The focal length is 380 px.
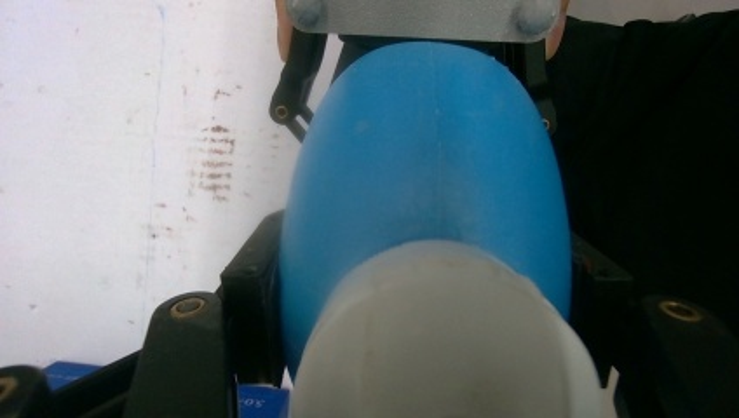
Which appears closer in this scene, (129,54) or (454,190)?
(454,190)

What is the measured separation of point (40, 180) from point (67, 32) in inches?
5.70

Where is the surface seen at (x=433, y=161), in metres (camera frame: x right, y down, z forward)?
(0.011, -0.009, 0.069)

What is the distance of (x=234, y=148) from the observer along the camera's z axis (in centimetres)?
36.3

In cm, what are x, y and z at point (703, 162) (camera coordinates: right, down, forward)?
(30.8, -4.3, 34.6)

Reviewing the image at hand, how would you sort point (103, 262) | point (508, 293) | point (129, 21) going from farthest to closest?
point (103, 262)
point (129, 21)
point (508, 293)

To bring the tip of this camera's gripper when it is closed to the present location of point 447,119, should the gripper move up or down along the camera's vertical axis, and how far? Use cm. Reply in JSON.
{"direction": "up", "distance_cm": 2.5}

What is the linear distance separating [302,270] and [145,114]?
1.208 feet

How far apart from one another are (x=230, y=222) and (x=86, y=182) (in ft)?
0.487

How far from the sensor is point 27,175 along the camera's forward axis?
37.0 cm

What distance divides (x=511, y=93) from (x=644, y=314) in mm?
49

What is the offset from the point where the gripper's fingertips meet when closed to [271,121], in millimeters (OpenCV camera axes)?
(-104, -92, 247)

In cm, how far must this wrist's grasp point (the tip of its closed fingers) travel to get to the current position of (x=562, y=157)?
38.5

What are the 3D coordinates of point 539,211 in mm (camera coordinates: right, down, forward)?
(33, 0, 72)

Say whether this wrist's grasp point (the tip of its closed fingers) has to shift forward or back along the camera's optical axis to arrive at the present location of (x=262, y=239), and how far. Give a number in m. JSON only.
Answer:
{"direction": "back", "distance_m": 0.026}

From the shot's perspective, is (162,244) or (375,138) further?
(162,244)

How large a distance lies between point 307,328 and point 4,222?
0.468 metres

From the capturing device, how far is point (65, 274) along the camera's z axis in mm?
380

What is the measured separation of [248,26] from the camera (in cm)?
35.1

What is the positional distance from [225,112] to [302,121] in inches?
9.51

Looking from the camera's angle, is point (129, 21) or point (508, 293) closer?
point (508, 293)

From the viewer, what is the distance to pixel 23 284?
1.257ft

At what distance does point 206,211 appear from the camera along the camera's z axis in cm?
37.0

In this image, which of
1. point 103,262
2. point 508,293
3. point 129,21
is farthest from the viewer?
point 103,262

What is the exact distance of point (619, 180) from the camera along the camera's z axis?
1.284ft

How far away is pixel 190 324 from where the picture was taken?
0.213 feet

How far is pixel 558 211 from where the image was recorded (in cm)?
7.7
